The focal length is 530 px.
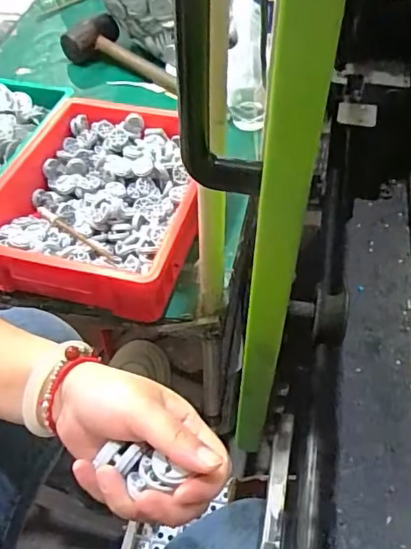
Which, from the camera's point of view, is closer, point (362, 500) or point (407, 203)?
point (362, 500)

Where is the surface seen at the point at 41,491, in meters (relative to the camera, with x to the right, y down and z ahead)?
(-0.394, 0.521, 1.254)

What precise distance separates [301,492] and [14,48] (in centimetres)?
113.9

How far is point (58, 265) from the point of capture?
0.600 metres

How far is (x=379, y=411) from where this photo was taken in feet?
1.708

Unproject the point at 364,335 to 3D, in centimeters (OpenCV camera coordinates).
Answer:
(17.6, 6.8, 58.8)

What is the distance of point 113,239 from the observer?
2.320ft

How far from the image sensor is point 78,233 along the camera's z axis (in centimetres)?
72.0

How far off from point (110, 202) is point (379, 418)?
428 millimetres

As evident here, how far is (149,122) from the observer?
80.9 cm

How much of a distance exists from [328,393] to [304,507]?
11.5 centimetres

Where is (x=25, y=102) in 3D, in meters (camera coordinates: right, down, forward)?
(-0.307, -0.291, 0.894)

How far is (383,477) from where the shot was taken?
48.2 cm

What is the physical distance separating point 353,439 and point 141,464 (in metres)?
0.274

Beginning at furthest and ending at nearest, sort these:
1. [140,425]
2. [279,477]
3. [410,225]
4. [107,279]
[410,225] > [107,279] > [279,477] > [140,425]

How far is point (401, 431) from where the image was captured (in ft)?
1.661

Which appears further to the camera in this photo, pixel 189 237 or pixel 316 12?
pixel 189 237

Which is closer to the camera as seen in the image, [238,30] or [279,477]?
[279,477]

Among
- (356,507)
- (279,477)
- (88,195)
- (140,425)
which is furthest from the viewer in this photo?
(88,195)

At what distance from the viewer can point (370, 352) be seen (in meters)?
0.573

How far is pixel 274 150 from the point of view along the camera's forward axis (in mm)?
261

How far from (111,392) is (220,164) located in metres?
0.156

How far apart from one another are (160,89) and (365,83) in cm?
49.2
